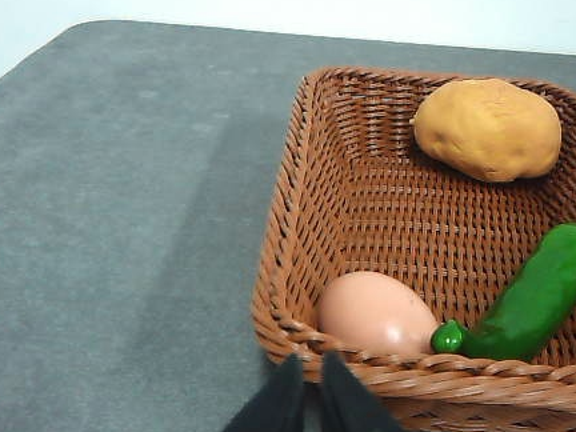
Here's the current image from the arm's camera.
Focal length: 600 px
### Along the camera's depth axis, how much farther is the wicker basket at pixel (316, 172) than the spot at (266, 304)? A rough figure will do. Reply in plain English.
Roughly 11cm farther from the camera.

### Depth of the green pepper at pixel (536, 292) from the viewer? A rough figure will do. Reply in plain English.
It's about 27cm away.

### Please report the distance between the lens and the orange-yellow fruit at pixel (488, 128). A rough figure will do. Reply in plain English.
Approximately 37cm.

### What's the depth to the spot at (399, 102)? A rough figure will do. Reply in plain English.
43cm from the camera.

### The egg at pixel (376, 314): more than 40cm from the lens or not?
No

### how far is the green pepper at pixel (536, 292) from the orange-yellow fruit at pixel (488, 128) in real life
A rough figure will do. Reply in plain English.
roughly 13cm

